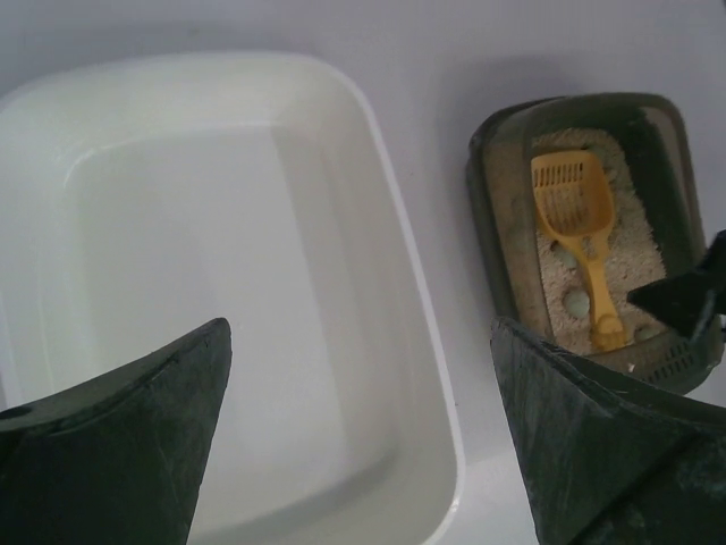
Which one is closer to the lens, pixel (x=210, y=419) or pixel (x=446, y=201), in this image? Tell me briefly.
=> For pixel (x=210, y=419) versus pixel (x=446, y=201), closer to the camera is pixel (x=210, y=419).
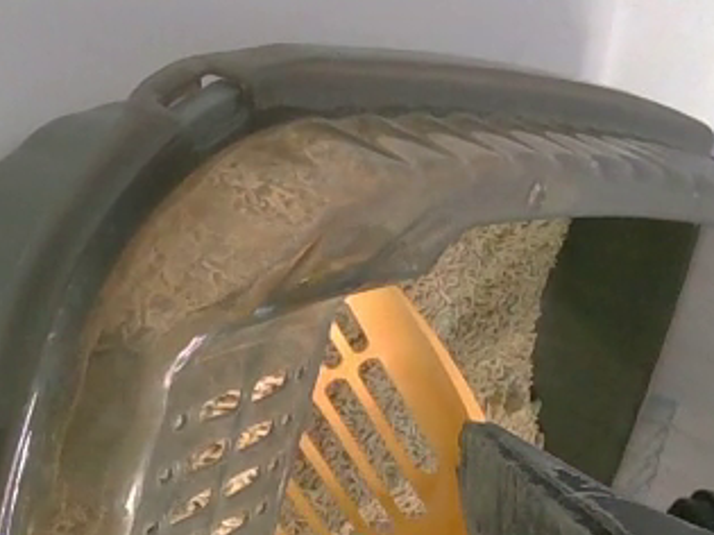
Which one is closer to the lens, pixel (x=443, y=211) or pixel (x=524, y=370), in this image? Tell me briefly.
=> For pixel (x=443, y=211) versus pixel (x=524, y=370), closer to the camera is pixel (x=443, y=211).
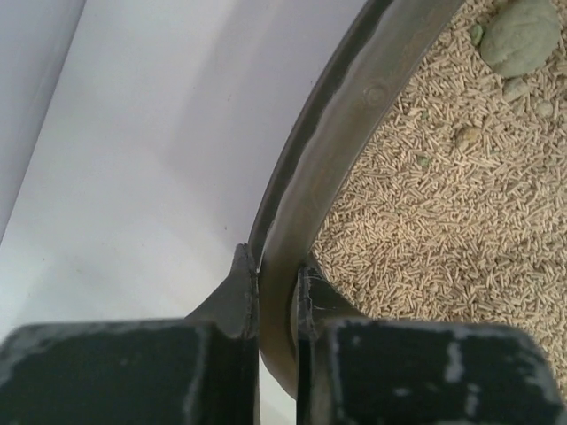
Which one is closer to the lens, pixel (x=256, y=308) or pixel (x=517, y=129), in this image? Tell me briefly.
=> For pixel (x=256, y=308) versus pixel (x=517, y=129), closer to the camera is pixel (x=256, y=308).
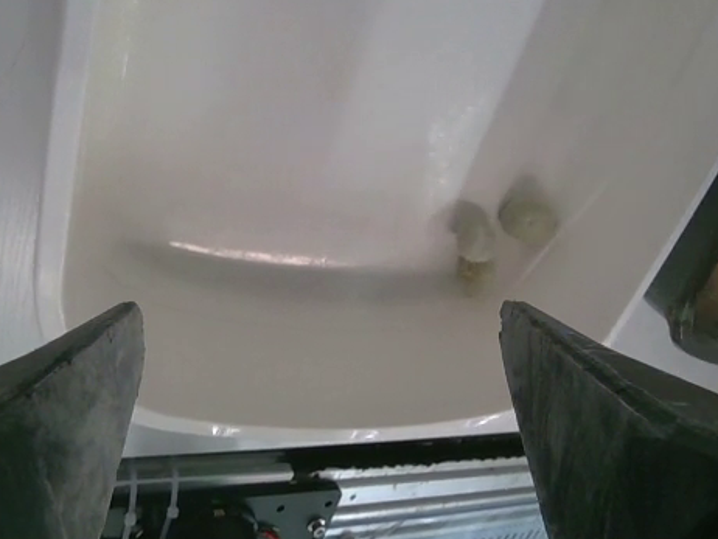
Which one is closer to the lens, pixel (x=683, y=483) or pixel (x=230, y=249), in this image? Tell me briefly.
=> For pixel (x=683, y=483) versus pixel (x=230, y=249), closer to the camera is pixel (x=683, y=483).
